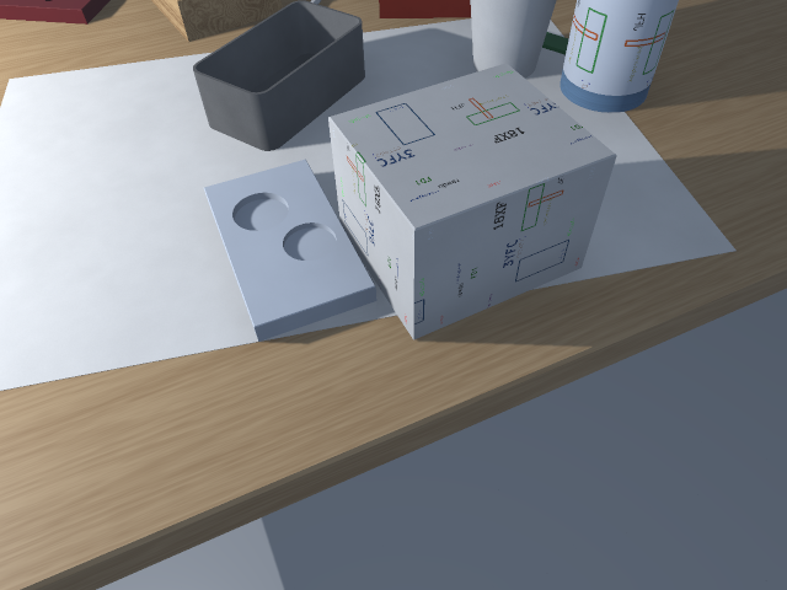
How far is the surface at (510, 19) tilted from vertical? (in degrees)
7
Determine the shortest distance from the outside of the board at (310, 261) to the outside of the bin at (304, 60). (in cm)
3.7
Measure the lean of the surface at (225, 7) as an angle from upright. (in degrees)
0
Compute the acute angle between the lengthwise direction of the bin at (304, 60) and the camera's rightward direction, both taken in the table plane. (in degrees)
57
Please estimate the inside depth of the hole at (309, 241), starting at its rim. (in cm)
0.4
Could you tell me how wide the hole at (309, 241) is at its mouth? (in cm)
3.3
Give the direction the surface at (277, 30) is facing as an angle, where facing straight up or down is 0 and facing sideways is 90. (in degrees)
90
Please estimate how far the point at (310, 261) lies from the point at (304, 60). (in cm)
24.8
